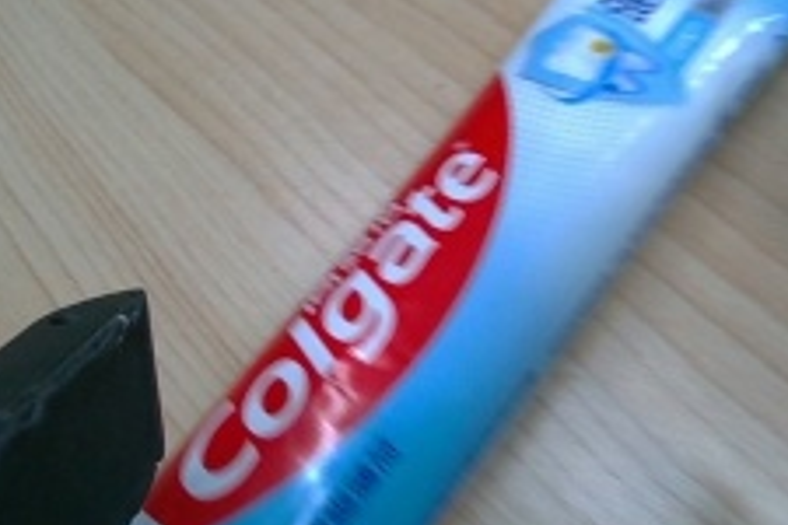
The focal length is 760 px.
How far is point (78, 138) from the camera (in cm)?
18.3
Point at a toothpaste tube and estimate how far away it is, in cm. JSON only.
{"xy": [309, 477], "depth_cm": 10.2}
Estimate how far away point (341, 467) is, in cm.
10.3
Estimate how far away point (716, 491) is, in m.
0.129
